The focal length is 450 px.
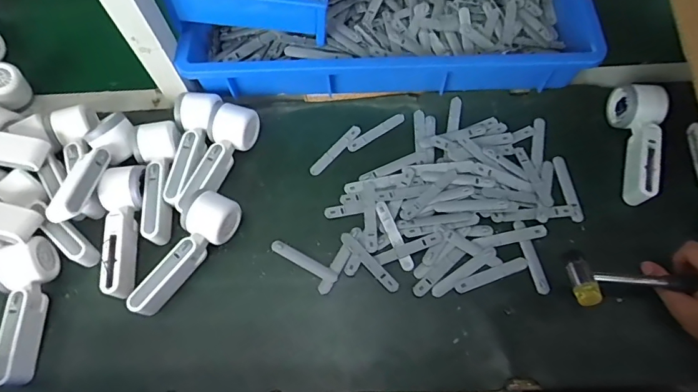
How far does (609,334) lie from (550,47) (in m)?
0.42

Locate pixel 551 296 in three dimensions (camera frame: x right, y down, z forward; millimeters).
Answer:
(246, 122, 544)

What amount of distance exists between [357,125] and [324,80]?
8.1cm

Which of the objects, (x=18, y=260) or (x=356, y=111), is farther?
(x=356, y=111)

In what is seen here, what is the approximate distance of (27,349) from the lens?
1.722 feet

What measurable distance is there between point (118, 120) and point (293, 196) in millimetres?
263

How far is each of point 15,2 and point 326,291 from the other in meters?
0.77

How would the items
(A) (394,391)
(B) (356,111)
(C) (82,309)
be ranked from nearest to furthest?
(A) (394,391)
(C) (82,309)
(B) (356,111)

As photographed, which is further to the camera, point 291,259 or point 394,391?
point 291,259

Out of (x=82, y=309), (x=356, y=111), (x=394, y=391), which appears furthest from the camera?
(x=356, y=111)

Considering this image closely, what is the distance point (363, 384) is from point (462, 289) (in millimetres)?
163

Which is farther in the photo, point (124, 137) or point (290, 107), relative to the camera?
point (290, 107)

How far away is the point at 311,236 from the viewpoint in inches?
23.16

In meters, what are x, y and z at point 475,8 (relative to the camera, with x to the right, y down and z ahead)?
(0.192, -0.285, 0.682)

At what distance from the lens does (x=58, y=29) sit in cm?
83.6

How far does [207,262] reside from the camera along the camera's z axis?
0.58 m

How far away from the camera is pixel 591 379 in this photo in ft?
1.68

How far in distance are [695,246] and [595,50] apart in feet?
0.88

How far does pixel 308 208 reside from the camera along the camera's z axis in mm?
602

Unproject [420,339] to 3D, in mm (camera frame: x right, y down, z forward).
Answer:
(85, 169, 530)

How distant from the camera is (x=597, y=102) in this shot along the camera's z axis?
26.14 inches

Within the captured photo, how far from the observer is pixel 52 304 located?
564 millimetres

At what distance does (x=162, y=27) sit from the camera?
58.0 cm
